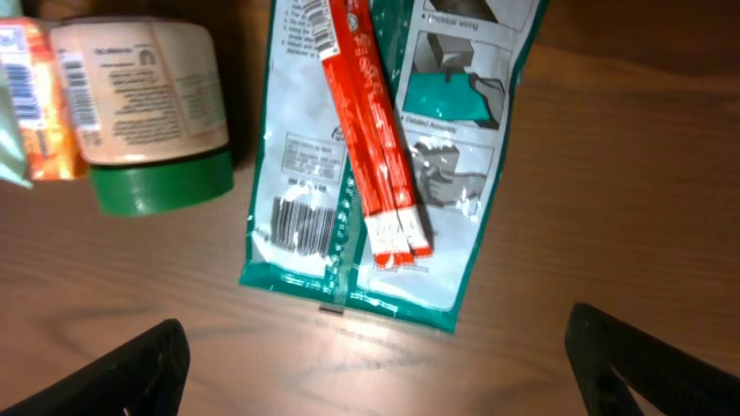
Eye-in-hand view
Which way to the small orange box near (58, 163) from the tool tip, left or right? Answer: From what I can see, left.
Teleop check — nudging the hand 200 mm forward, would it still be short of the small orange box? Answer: no
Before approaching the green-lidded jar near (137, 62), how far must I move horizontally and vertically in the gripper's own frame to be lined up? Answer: You'd move 95 mm left and 61 mm up.
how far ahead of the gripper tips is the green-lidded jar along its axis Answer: 91 mm along the approach axis.
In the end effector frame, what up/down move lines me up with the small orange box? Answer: It's 13 mm up.
